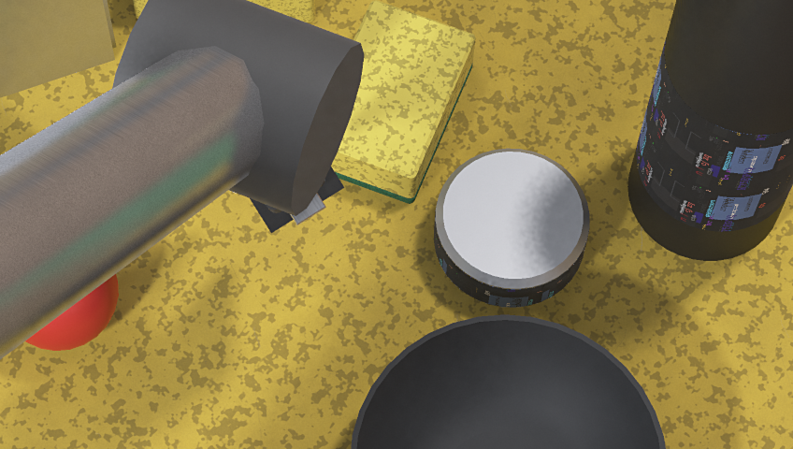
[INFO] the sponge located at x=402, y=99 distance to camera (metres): 1.174
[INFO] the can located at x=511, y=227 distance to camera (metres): 1.143
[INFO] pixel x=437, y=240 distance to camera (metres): 1.154
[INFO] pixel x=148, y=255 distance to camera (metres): 1.170
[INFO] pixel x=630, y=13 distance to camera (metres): 1.242
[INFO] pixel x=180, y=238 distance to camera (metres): 1.175
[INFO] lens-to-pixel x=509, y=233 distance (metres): 1.142
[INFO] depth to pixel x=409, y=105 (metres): 1.173
